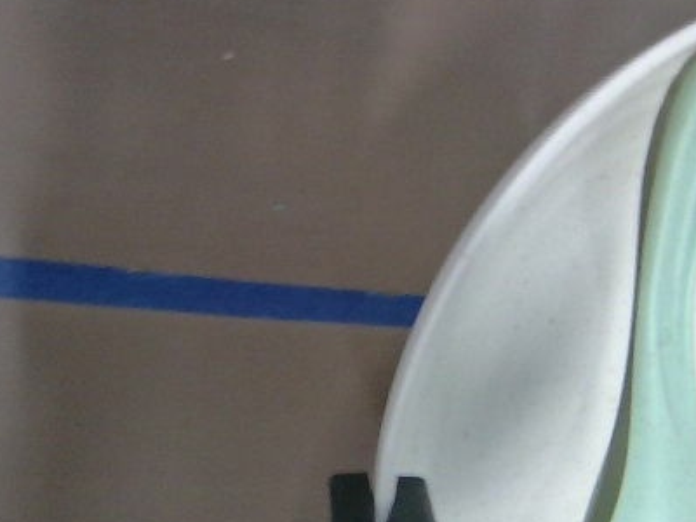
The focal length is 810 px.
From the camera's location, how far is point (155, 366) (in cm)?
21.9

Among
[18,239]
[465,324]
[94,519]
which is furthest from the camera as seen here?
[94,519]

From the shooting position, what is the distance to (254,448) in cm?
23.6

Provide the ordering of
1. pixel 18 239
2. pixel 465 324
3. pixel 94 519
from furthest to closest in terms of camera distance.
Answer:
pixel 94 519, pixel 18 239, pixel 465 324

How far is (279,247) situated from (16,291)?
0.070 metres

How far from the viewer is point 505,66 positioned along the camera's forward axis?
247mm

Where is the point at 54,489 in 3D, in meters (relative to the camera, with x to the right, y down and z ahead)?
(-0.078, 0.061, 0.213)

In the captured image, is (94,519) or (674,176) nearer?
(674,176)

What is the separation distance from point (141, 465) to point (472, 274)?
11.2 centimetres

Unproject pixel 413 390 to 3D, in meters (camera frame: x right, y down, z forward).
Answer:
(0.014, 0.027, 0.172)

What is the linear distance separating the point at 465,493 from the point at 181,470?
0.085 m

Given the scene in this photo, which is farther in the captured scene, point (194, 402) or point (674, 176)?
point (194, 402)

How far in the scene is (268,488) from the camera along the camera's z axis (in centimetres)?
24.0

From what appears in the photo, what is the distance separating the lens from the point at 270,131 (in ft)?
0.721

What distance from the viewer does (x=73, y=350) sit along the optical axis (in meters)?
0.209

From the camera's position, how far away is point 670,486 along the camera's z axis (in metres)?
0.199

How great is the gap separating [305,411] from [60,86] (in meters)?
0.114

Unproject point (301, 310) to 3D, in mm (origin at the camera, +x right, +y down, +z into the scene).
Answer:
(-13, 14, 235)

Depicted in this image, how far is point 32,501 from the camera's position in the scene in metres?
0.211

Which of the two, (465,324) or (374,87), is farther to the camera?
(374,87)

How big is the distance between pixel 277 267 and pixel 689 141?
0.359 feet

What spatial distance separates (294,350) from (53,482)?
0.075 metres

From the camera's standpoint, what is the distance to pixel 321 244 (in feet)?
0.762
